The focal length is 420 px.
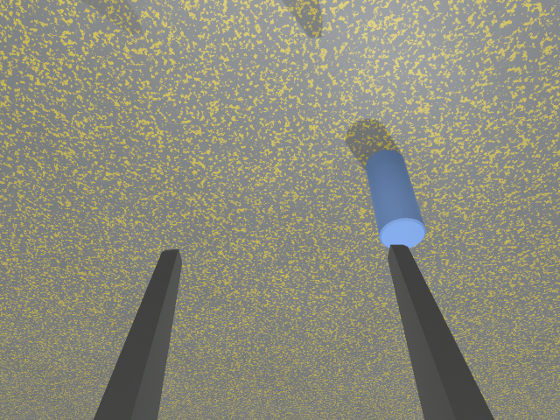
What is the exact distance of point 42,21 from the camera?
0.18 m

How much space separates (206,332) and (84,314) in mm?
98

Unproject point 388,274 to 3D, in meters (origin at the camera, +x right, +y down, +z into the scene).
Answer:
(0.074, 0.044, 0.287)

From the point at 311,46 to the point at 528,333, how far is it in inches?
11.48

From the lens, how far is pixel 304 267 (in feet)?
0.93

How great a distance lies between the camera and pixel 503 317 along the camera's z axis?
318 millimetres

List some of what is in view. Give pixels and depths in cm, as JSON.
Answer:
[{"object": "cylinder", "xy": [394, 200], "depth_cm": 18.8}]

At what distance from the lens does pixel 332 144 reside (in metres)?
0.22

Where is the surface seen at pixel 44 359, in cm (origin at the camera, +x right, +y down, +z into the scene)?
(-21.9, 13.8, 38.8)

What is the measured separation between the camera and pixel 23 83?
19.8cm

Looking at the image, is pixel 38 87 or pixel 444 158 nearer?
pixel 38 87

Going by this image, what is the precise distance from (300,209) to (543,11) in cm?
14.7

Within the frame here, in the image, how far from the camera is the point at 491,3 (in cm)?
16.8

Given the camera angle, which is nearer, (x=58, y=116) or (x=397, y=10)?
(x=397, y=10)

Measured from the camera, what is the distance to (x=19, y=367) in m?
0.40

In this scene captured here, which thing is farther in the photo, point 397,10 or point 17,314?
point 17,314

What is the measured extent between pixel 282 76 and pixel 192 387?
341 millimetres

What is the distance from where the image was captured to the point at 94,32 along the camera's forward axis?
18.1 centimetres
